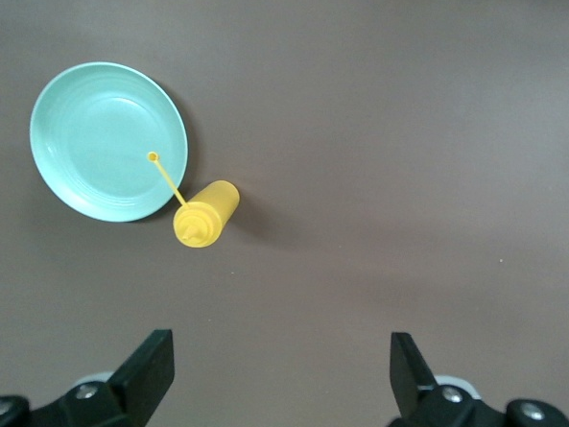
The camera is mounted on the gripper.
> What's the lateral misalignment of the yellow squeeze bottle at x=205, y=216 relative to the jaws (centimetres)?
Maybe 8.7 centimetres left.
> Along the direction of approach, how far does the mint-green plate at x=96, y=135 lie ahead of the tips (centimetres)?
Approximately 33.6 centimetres.
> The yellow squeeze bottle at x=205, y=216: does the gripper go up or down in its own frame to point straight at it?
It's up in the gripper's frame.
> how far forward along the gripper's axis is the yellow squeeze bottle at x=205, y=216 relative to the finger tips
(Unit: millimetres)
199 millimetres more.
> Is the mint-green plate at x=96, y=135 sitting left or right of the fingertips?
The mint-green plate at x=96, y=135? left.
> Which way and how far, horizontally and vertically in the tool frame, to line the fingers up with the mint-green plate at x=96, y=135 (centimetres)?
It's 26.5 centimetres left and 11.3 centimetres up.
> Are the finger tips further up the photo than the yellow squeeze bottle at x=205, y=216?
No.
